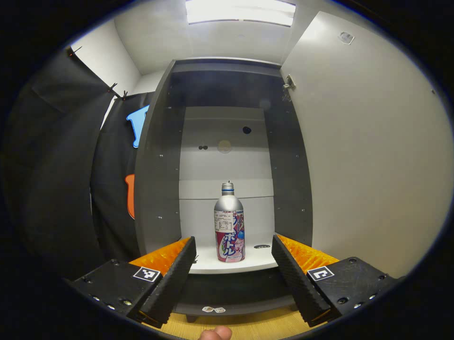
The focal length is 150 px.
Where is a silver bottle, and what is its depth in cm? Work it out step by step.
Location: (229, 225)
Opposite edges: (213, 222), (244, 221)
Span in the image = sqrt((244 - 213)^2 + (222 - 221)^2) = 31 px
Actual span ≈ 5.9 cm
Depth = focal length * actual span / span in the image = 150 * 5.9 / 31 = 28.5 cm
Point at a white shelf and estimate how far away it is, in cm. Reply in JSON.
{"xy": [208, 264], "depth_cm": 24.7}
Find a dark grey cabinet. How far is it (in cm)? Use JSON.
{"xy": [157, 165], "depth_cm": 30.6}
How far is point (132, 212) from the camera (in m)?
0.575
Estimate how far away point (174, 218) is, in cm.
40.6
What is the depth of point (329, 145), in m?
0.240
